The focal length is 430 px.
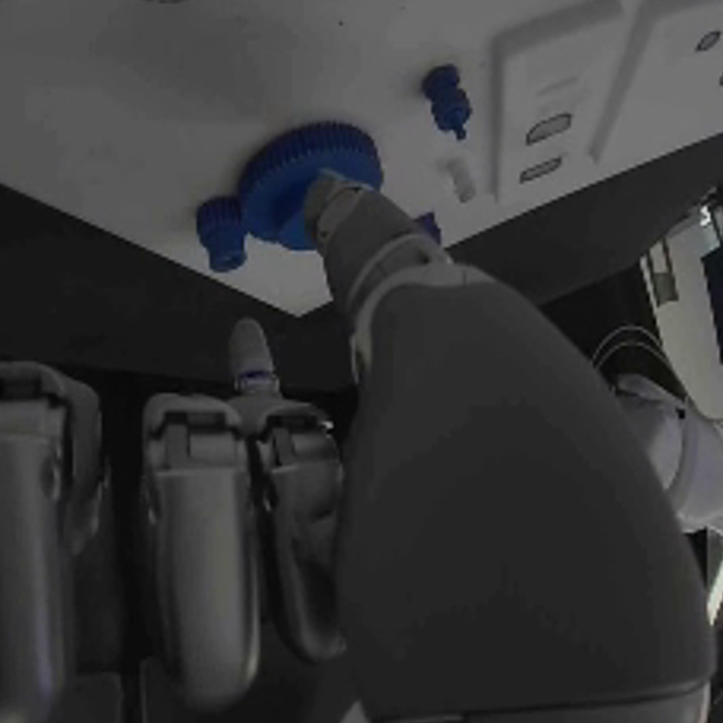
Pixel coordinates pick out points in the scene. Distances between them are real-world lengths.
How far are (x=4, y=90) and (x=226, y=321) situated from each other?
211mm

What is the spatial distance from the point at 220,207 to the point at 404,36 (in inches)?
3.51

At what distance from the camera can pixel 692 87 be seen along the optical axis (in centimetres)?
16.9

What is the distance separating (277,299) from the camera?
0.28m

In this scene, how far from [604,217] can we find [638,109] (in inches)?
7.61

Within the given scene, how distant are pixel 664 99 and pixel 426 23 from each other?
0.15 metres

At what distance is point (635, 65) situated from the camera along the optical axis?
0.15 m

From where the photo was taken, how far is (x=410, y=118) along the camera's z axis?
16.1 cm

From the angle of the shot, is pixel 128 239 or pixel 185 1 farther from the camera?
pixel 128 239

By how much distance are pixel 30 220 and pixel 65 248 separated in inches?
0.97

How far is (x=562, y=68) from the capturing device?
5.52 inches

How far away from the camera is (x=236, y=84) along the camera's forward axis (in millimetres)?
117

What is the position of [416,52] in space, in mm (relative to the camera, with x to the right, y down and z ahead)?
(19, -83, 129)

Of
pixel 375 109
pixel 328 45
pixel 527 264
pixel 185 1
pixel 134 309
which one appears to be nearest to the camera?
pixel 185 1

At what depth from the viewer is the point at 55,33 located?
77 mm

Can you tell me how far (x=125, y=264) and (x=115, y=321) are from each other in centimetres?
6.1

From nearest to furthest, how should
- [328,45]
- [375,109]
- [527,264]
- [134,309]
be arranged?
[328,45] → [375,109] → [134,309] → [527,264]

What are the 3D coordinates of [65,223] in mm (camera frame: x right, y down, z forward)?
(-116, -43, 139)

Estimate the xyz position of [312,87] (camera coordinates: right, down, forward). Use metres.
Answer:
(-0.016, -0.073, 0.130)

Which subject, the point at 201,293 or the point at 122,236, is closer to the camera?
the point at 122,236

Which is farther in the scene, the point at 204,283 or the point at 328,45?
the point at 204,283

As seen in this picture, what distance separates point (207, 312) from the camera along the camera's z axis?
26.6 centimetres

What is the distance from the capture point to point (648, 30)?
0.13m
